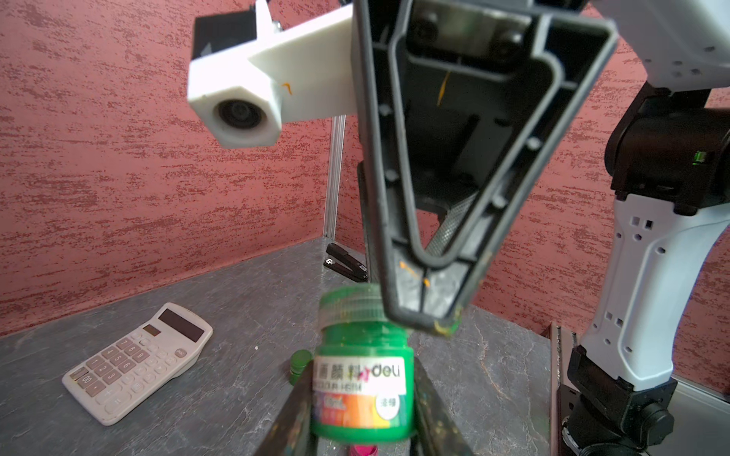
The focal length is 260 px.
**Question:** If a second camera were placed far out along the first camera's view direction, facing back at it, which object would it see as more distant, the calculator or the green paint jar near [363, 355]?
**Answer:** the green paint jar

**Question:** Viewed from the camera, which direction does the calculator move if it trades places with the green paint jar: right or left?
**Answer:** right

**Question:** From the camera's view, to catch the calculator before it topples sideways into the green paint jar, put the support on its right or left side?
**Answer:** right

**Question:** Starting at the camera, which would the arm touch after the longer straight move, the green paint jar or the calculator?
**Answer:** the calculator

